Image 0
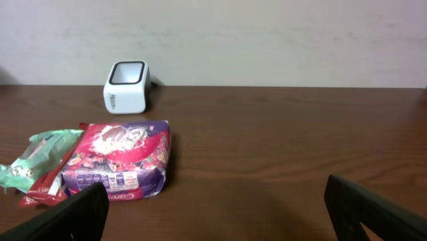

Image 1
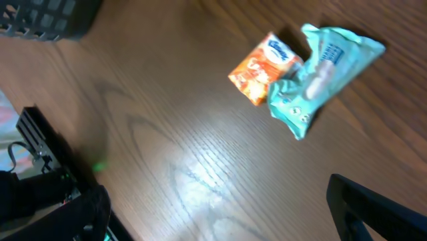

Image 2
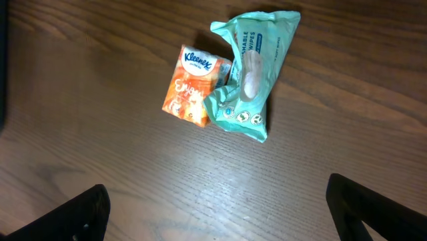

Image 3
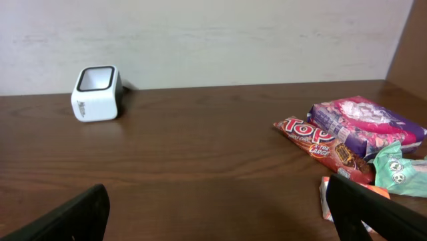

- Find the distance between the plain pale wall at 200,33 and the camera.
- It's about 54.3 centimeters away.
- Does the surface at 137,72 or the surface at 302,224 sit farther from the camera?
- The surface at 137,72 is farther.
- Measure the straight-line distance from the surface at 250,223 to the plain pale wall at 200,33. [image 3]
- The distance is about 44.9 centimeters.
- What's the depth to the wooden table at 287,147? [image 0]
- Around 37.9 centimeters.
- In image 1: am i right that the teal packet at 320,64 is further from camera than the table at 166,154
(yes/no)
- no
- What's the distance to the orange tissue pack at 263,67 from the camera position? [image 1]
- About 24.8 centimeters from the camera.
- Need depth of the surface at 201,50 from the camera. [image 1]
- 31.6 centimeters, roughly.
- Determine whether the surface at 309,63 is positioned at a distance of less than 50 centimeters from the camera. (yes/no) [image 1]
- yes
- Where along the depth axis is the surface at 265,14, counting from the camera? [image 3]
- Roughly 52.8 centimeters from the viewpoint.
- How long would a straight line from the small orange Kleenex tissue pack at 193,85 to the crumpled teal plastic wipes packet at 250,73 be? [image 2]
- It comes to 5.8 centimeters.
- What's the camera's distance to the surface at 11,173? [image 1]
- Approximately 34.9 centimeters.
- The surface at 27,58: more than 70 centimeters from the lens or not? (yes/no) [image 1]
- no
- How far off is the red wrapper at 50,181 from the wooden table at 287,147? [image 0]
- Somewhere around 35.8 centimeters.
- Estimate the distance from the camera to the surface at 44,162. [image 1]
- The surface at 44,162 sits about 43.5 centimeters away.
